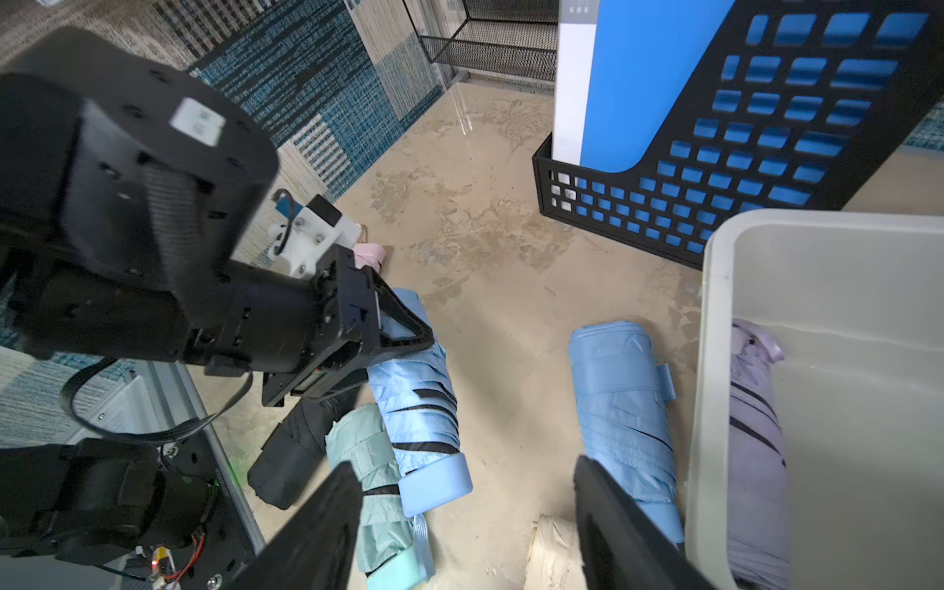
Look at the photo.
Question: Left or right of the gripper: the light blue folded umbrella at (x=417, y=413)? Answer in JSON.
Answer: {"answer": "left"}

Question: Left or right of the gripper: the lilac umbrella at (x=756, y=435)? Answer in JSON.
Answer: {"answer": "right"}

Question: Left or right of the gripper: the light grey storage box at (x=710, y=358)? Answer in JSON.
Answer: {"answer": "right"}

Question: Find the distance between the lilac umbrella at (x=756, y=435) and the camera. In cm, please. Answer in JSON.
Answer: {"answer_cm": 22.3}

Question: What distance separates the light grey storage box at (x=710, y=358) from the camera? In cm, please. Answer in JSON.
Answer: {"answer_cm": 17.8}

